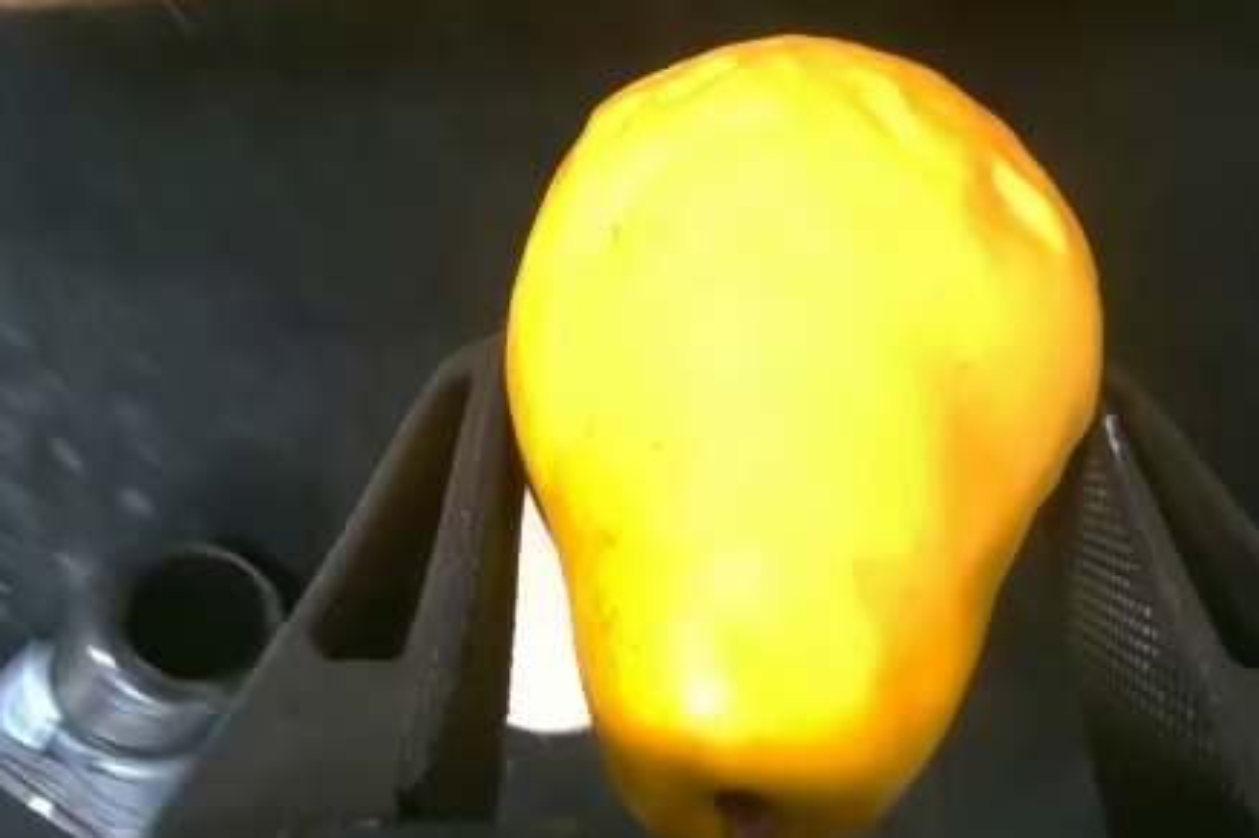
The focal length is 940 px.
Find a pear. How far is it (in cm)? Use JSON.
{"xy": [799, 433], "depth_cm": 8.7}
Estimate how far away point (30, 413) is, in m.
0.246
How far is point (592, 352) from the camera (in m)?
0.097
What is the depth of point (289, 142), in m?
0.214
